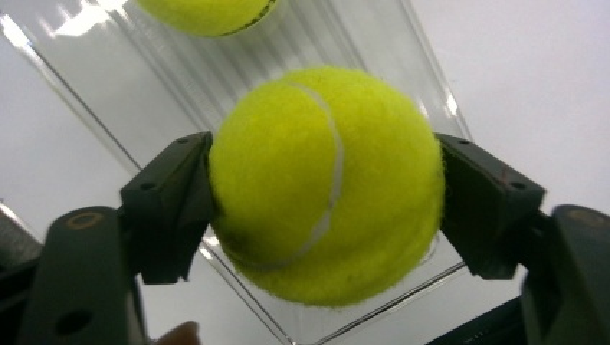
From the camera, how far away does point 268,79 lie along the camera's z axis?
0.161 metres

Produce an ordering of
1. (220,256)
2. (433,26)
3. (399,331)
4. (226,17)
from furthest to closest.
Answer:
(399,331)
(220,256)
(433,26)
(226,17)

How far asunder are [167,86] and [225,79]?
2.9 centimetres

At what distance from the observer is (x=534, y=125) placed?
0.183 m

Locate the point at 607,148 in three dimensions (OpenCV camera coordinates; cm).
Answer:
(18.9, -1.4, 19.2)

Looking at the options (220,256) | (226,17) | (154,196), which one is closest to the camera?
(154,196)

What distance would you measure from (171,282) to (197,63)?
114mm

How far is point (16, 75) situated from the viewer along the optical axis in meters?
0.150

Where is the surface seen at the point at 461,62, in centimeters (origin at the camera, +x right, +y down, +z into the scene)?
(8.5, -5.9, 16.8)

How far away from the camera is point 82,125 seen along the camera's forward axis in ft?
0.527

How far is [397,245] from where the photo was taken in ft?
0.256

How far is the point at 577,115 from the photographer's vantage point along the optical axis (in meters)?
0.184

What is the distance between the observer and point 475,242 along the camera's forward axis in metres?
0.083

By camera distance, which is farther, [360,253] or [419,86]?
[419,86]

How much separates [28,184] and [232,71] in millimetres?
127

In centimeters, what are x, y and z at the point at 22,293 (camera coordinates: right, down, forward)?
(-5.5, 2.4, 6.1)

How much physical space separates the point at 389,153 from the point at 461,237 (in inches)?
1.44

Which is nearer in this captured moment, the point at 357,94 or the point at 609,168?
the point at 357,94

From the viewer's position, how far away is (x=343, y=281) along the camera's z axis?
0.078m

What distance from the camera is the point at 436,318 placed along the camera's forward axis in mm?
225

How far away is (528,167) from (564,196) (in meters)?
0.036
